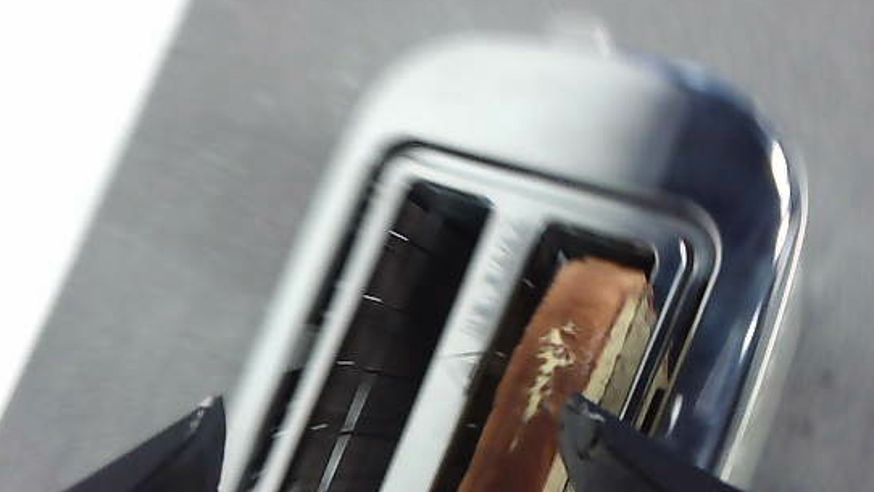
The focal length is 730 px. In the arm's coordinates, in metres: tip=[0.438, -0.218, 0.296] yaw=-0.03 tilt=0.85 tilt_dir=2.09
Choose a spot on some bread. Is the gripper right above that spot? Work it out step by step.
Bread: pixel (537, 436)
Spot straight below the gripper: (501, 447)
Error right in the picture ≈ 0.009 m
Error up in the picture ≈ 0.002 m
Picture right, in the arm's axes = (cos(yaw), sin(yaw)) = (cos(-0.03), sin(-0.03)) = (1.000, -0.030)
Picture up, in the arm's axes = (-sin(yaw), cos(yaw)) = (0.030, 1.000)
Move = error right * picture right + error up * picture up = 0.009 * (1.000, -0.030) + 0.002 * (0.030, 1.000) = (0.009, 0.002) m
Target = tip + move = (0.438, -0.218) + (0.009, 0.002) = (0.447, -0.216) m
Distance to move = sqrt(0.009^2 + 0.002^2) = 0.009 m
Lined up (within 0.02 m)? 0.009 < 0.02, so yes
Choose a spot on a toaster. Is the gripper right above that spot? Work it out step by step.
Toaster: pixel (545, 97)
Spot straight below the gripper: (501, 447)
Error right in the picture ≈ 0.004 m
Error up in the picture ≈ 0.117 m
Picture right, in the arm's axes = (cos(yaw), sin(yaw)) = (cos(-0.03), sin(-0.03)) = (1.000, -0.030)
Picture up, in the arm's axes = (-sin(yaw), cos(yaw)) = (0.030, 1.000)
Move = error right * picture right + error up * picture up = 0.004 * (1.000, -0.030) + 0.117 * (0.030, 1.000) = (0.008, 0.117) m
Target = tip + move = (0.438, -0.218) + (0.008, 0.117) = (0.446, -0.101) m
Distance to move = sqrt(0.008^2 + 0.117^2) = 0.117 m
Lined up (within 0.02 m)? 0.117 >= 0.02, so no
